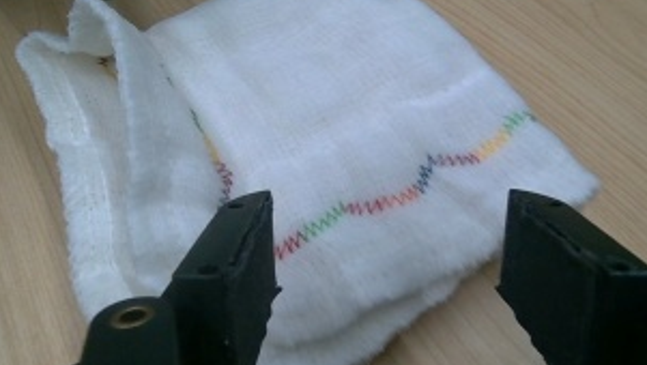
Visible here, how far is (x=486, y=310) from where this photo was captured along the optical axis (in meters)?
0.140

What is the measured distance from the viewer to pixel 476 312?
0.457 feet

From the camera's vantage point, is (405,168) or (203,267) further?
(405,168)

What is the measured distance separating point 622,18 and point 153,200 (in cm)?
22.6

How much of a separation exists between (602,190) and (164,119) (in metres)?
0.149

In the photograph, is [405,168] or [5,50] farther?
[5,50]

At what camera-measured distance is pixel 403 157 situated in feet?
0.468

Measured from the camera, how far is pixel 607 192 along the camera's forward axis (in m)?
0.163

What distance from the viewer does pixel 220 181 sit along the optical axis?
134 mm

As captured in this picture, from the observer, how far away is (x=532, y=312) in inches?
3.30

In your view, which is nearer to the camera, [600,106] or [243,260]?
[243,260]

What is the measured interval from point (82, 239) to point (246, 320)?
76 mm

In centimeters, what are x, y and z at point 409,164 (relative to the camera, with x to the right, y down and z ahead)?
(2.6, -0.6, 14.1)

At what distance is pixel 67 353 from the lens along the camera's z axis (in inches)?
5.31

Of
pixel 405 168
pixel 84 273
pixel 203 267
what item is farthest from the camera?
pixel 405 168

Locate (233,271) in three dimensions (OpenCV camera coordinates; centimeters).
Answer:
(-1.3, 1.3, 6.9)

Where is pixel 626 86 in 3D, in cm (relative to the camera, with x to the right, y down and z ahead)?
(12.9, -4.1, 19.1)

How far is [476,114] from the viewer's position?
146mm

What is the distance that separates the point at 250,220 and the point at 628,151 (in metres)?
0.158

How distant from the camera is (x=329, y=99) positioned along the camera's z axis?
0.149 metres

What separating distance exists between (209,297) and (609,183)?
15.6 cm

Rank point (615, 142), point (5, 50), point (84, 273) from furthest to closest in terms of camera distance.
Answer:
point (5, 50) > point (615, 142) > point (84, 273)

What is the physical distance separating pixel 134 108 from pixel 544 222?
0.102 meters
